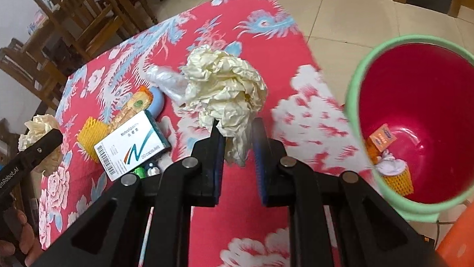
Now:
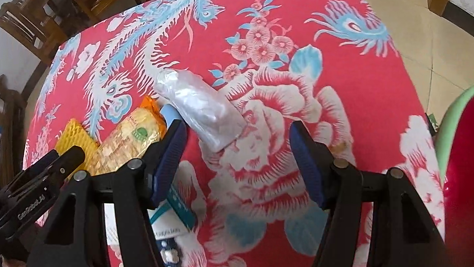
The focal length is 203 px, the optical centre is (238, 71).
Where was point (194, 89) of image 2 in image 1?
[166, 72]
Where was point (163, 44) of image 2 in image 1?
[150, 58]
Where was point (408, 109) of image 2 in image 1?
[298, 63]
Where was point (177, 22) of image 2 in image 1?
[158, 44]
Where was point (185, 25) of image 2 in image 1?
[163, 46]
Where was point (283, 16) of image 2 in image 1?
[221, 28]
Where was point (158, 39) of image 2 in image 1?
[147, 56]
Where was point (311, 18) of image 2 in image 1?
[238, 25]
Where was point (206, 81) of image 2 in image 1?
[174, 69]
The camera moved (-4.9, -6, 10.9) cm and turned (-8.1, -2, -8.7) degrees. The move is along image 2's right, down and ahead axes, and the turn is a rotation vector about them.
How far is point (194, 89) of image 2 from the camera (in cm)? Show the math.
Same point in image 1: (166, 72)
Lens distortion: small
Without the rotation = (166, 72) rotated by (8.1, 2, 8.7) degrees = (176, 33)
Shift in y = 33 - 89 = -56 px
Pixels from centre = 33 - 71 = -38 px
Depth = (focal length · move down - pixels from centre · move ahead) / shift = (203 · (-6) - (-38) · 10.9) / (-56) = (-1218 - (-414.2)) / (-56) = -803.8 / (-56) = 14.4 cm
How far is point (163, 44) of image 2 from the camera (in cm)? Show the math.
Same point in image 1: (150, 58)
Lens distortion: too large to triangulate
Depth ≈ 22.2 cm
